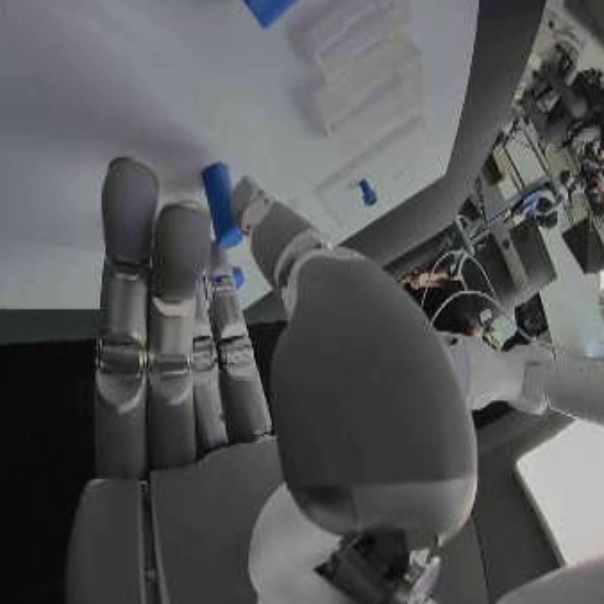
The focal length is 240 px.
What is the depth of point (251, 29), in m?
0.080
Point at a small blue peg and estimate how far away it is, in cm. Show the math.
Pixel: (220, 202)
Edge pixels: (213, 165), (231, 245)
Size in pixels = sqrt((231 - 213)^2 + (245 - 165)^2) = 82 px
Actual size: about 4.2 cm
Depth = focal length * actual size / size in pixels = 240 * 4.2 / 82 = 12.3 cm
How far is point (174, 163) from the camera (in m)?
0.124
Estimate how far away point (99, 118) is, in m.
0.080
